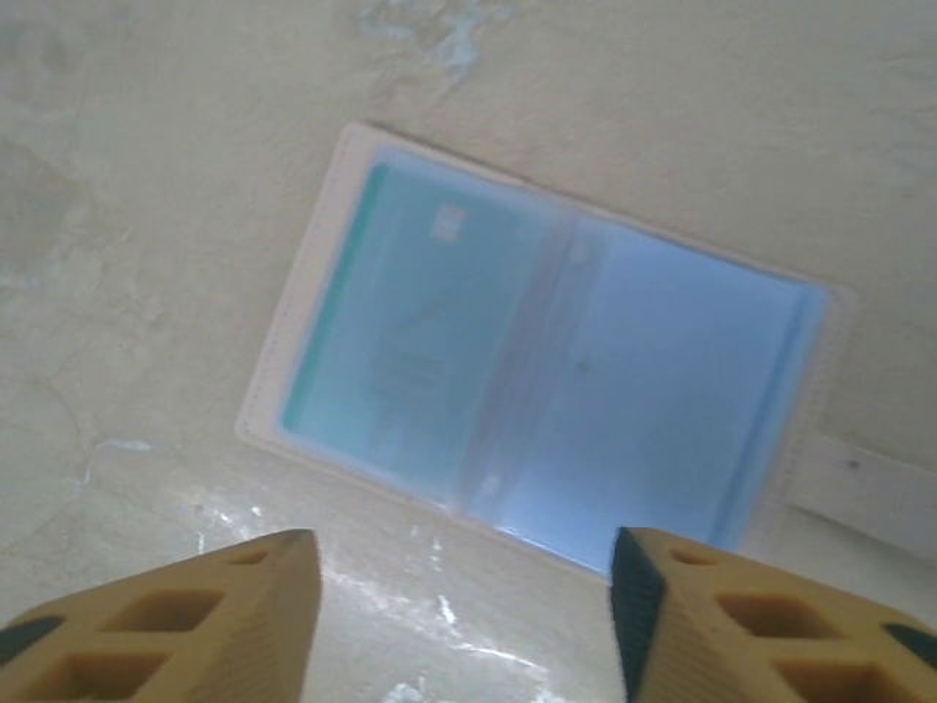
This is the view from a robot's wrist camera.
the open card holder at (688, 396) width (real): 4 inches
length of the open card holder at (688, 396): 6 inches
estimated depth of the open card holder at (688, 396): 7 inches
